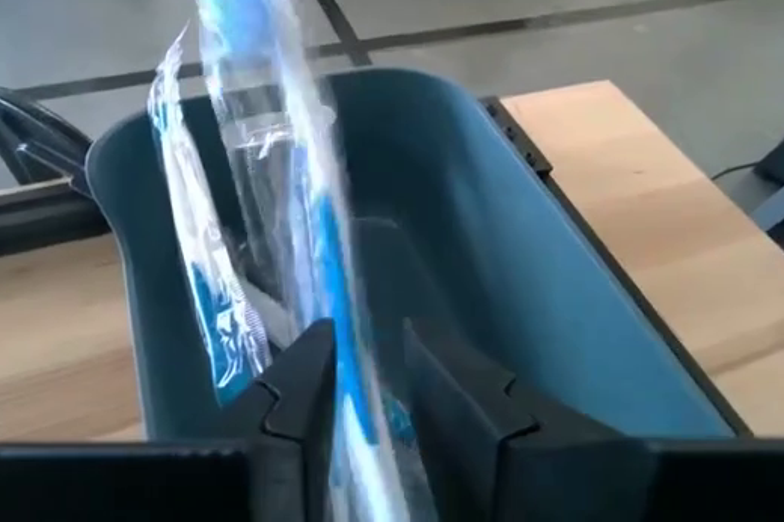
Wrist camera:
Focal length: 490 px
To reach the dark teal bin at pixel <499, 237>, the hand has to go right.
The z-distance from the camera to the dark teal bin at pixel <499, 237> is 187 mm.
